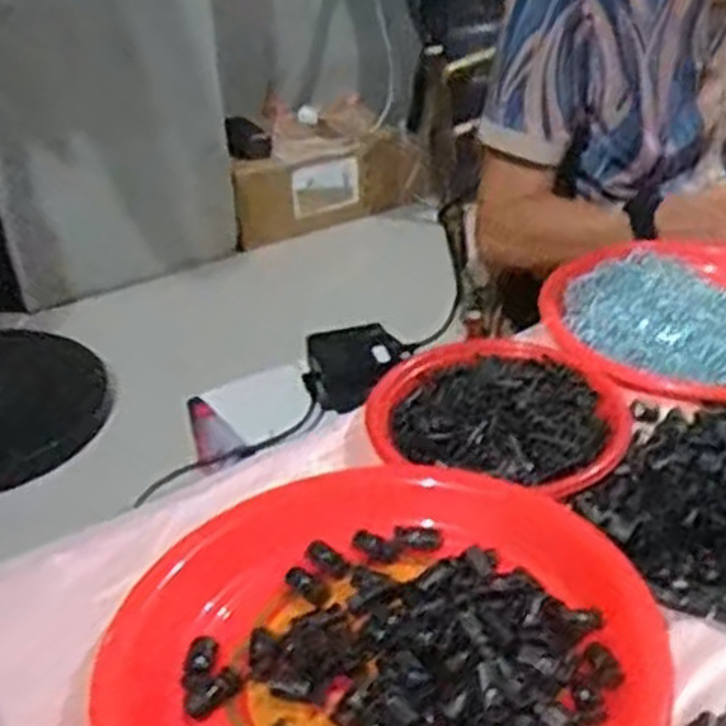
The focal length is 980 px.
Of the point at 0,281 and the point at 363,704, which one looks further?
the point at 0,281

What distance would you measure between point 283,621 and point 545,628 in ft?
0.435

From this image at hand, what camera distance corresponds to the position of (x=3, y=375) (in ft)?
5.054

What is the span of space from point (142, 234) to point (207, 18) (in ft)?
1.239

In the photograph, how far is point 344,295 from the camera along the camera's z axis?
1958mm

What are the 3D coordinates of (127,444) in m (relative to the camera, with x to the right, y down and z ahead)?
(-0.419, 0.153, 1.866)

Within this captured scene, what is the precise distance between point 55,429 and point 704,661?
4.428 feet

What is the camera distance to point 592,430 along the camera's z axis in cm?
59.0

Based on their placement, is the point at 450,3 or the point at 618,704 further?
the point at 450,3

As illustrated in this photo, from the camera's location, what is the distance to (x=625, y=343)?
66.2 centimetres

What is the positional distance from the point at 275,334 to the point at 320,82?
1.716 feet

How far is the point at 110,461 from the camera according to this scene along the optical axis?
184.1cm

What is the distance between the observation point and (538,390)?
612 millimetres

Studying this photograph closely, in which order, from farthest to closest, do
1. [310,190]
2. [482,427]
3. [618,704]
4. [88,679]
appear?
[310,190]
[482,427]
[88,679]
[618,704]

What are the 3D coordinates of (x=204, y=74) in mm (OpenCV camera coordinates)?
(-254, -477, 1724)

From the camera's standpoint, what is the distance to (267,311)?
1920 mm

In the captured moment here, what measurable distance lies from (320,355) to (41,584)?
416 millimetres

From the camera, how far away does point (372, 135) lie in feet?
6.218

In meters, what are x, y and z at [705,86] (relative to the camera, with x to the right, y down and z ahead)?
(0.320, -0.257, 0.894)

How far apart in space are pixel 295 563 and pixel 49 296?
51.34 inches

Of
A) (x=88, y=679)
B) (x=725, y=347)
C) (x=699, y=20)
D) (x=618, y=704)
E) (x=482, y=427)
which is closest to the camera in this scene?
(x=618, y=704)

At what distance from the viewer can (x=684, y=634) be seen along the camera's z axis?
0.468m

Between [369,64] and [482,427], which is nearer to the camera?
[482,427]
